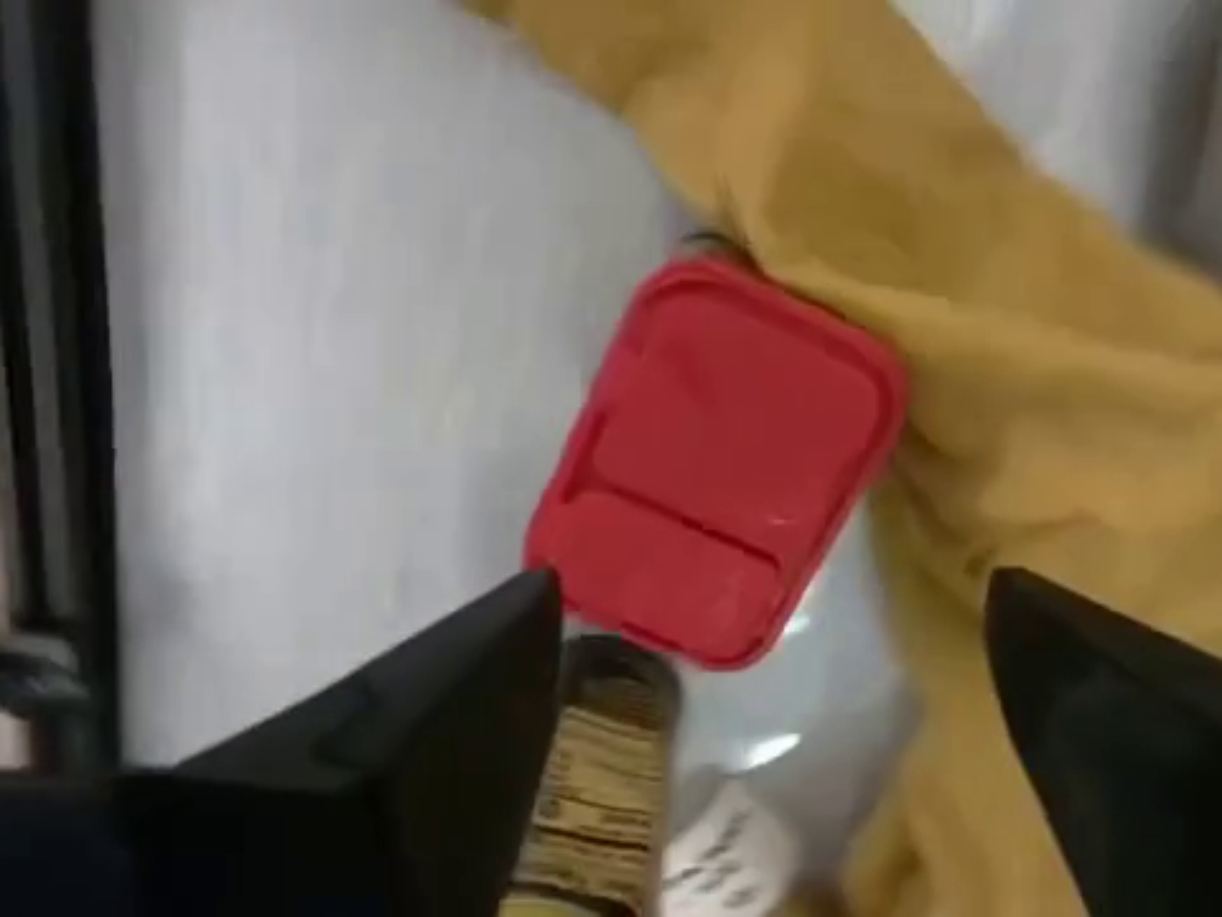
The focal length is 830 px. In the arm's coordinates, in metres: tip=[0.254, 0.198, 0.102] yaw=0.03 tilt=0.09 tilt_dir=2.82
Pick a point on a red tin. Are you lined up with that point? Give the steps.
Red tin: at (716, 459)
Going straight down, the gripper lands at: (785, 546)
Error right in the image: about -0.011 m
Error up in the image: about 0.013 m
Image right, in the arm's axes = (cos(yaw), sin(yaw)) = (cos(0.03), sin(0.03)) = (1.000, 0.030)
Image up, in the arm's axes = (-sin(yaw), cos(yaw)) = (-0.030, 1.000)
Move = error right * image right + error up * image up = -0.011 * (1.000, 0.030) + 0.013 * (-0.030, 1.000) = (-0.011, 0.013) m
Target = tip + move = (0.254, 0.198) + (-0.011, 0.013) = (0.243, 0.211) m
Distance to move = sqrt((-0.011)^2 + 0.013^2) = 0.017 m
Lined up (within 0.02 m)? 0.017 < 0.02, so yes
